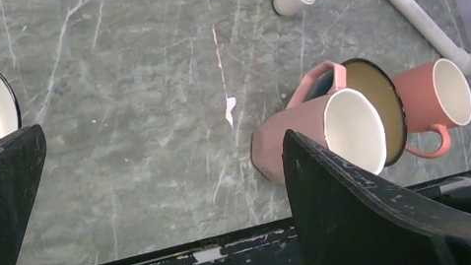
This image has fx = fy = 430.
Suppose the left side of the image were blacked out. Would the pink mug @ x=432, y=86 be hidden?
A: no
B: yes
A
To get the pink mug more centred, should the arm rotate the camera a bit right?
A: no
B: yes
B
